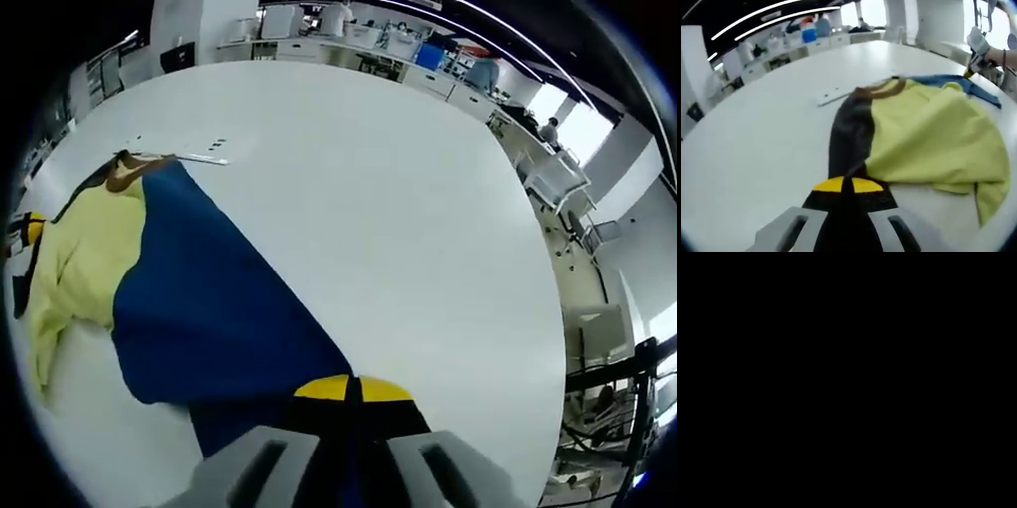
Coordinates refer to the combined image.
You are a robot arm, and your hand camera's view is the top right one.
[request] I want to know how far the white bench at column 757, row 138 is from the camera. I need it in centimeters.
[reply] 21.2
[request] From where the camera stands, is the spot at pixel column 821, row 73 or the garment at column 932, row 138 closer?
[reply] garment at column 932, row 138
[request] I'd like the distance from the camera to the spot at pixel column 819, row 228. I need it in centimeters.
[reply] 4.7
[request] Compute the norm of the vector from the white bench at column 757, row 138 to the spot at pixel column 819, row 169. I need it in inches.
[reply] 6.3
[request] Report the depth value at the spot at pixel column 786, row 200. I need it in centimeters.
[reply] 12.5
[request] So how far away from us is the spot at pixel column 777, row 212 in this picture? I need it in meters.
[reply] 0.113
